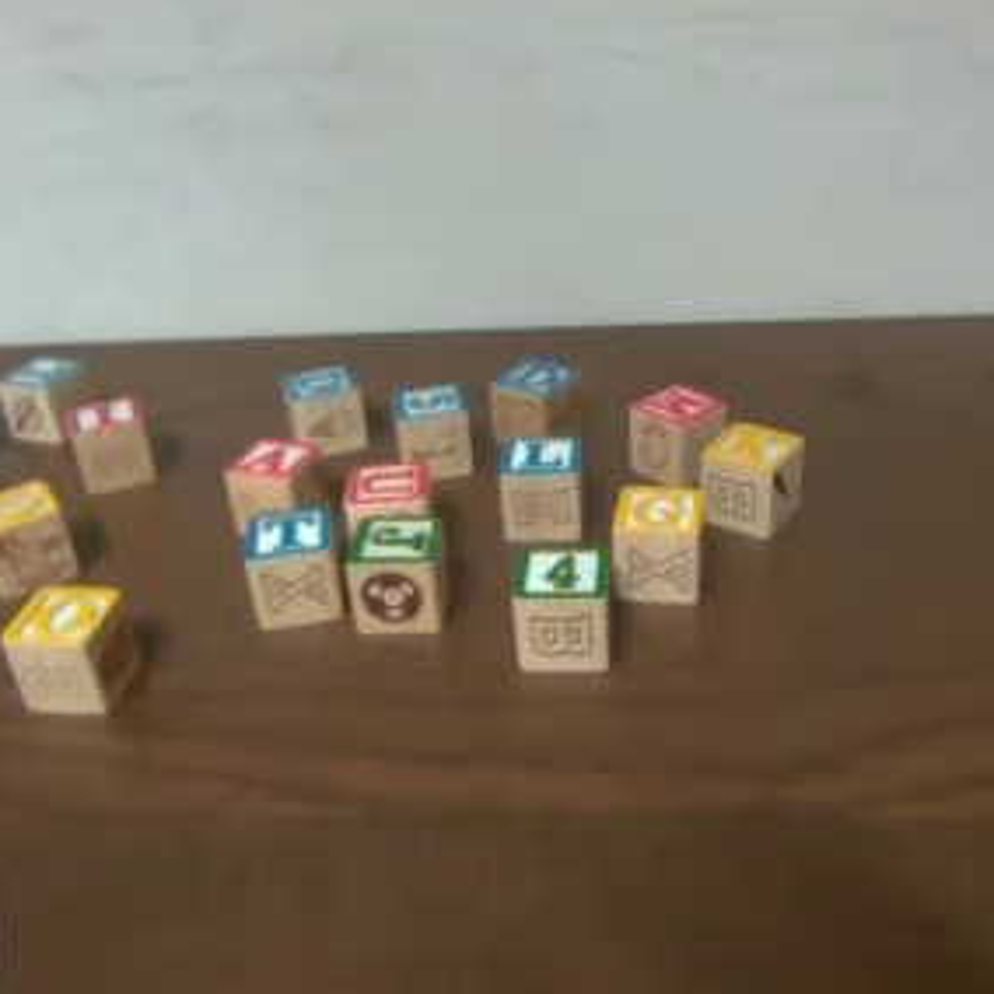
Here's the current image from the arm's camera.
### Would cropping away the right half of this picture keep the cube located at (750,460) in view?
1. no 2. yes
1. no

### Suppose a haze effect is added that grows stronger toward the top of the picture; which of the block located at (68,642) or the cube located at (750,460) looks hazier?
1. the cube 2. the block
1. the cube

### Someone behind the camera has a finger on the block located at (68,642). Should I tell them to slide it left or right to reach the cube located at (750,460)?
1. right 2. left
1. right

